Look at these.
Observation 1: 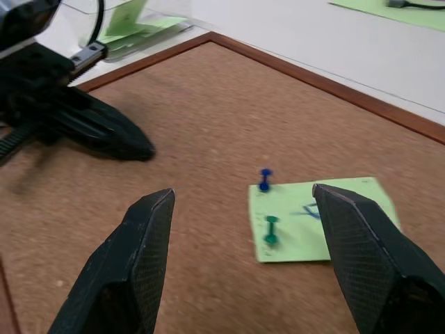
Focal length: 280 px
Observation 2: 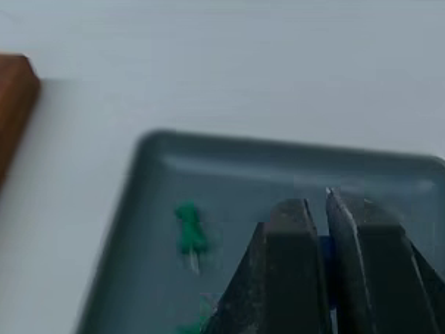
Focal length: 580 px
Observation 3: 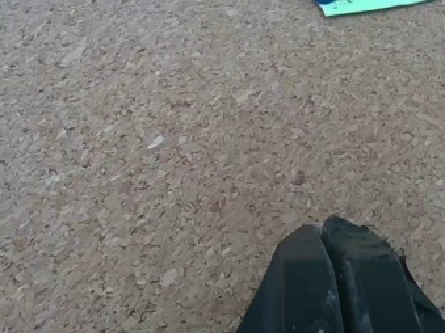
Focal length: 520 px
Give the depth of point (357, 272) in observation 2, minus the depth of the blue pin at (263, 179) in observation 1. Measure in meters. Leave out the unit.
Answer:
-0.100
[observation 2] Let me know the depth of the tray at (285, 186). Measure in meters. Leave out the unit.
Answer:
0.185
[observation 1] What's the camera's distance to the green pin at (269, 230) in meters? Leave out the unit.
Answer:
0.148
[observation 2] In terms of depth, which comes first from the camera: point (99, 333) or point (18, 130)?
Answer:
point (99, 333)
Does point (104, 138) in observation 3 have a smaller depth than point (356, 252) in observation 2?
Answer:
No.
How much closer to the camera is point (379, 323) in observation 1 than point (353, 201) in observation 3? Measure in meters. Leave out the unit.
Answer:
0.045
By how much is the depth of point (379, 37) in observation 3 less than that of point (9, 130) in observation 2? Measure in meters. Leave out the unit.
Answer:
0.045
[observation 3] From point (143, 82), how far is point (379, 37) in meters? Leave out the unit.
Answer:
0.067
